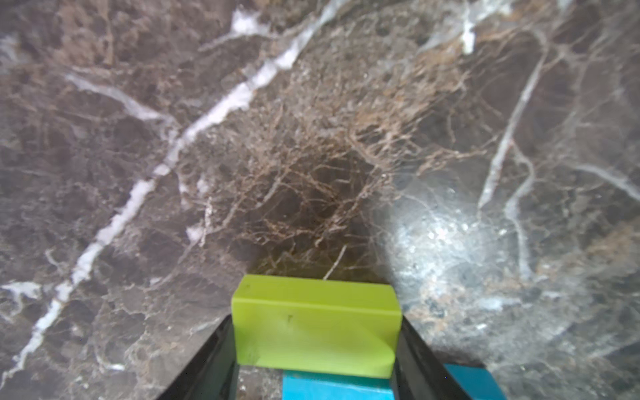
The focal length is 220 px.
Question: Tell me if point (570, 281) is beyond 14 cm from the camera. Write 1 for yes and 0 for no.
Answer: 0

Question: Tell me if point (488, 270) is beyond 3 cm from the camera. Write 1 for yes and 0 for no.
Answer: 1

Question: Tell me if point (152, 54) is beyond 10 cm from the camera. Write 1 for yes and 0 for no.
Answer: 0

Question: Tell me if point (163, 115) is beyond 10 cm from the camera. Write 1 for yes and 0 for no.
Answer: 0

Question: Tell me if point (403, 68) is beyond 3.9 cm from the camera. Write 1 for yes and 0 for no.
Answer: 1

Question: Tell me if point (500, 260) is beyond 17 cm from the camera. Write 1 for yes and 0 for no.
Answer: 0

